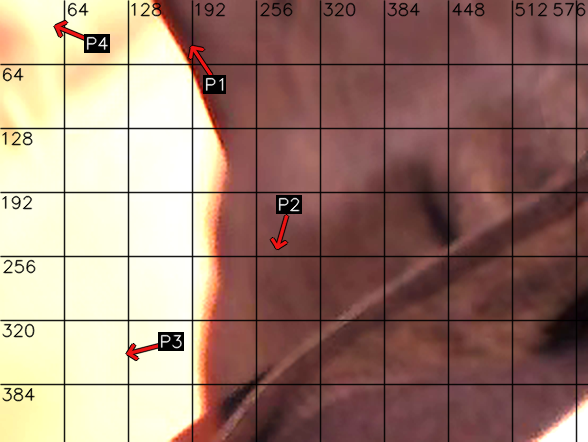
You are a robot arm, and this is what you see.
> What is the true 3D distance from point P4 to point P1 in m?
0.03 meters or so.
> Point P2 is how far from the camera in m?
It's 0.18 meters away.
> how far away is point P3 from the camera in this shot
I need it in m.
About 0.18 meters from the camera.
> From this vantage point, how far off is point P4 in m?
0.19 meters from the camera.
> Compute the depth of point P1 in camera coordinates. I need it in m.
0.19 meters from the camera.
